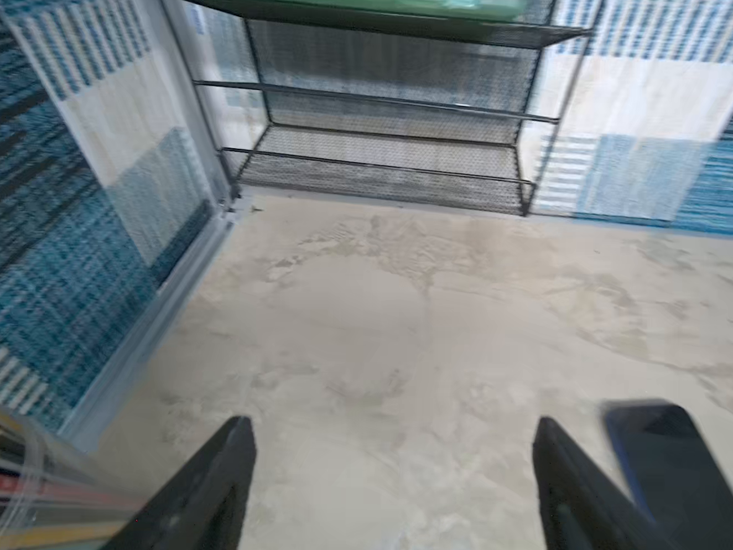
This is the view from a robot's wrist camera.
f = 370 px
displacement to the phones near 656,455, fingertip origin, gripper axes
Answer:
194 mm to the right, 183 mm down and 113 mm forward
